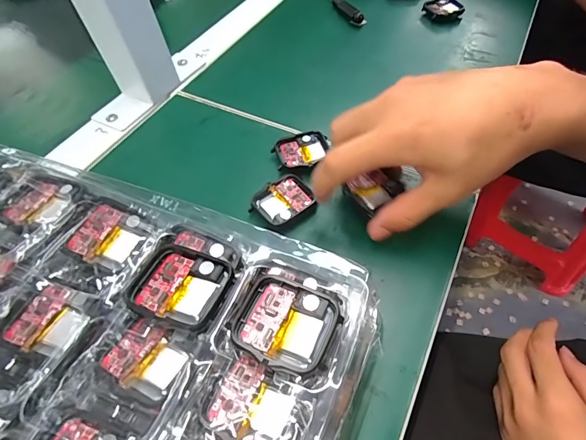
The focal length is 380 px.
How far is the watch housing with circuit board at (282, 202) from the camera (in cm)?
28.7
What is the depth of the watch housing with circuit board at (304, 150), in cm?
31.8
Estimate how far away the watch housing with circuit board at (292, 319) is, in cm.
17.4
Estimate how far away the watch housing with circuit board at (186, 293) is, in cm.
18.7
